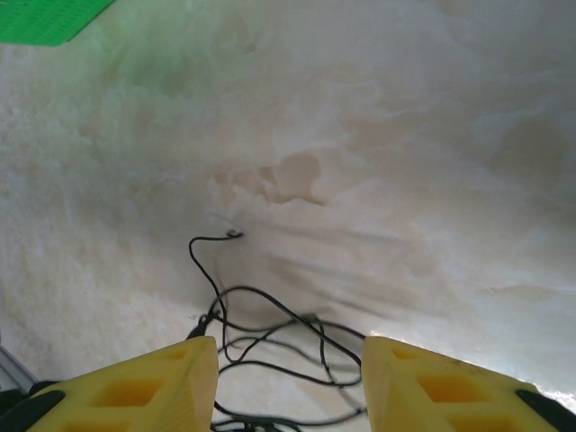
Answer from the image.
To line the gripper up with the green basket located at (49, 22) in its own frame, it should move 17.7 centimeters left and 9.1 centimeters up.
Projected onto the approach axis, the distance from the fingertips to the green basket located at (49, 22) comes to 23.0 centimeters.
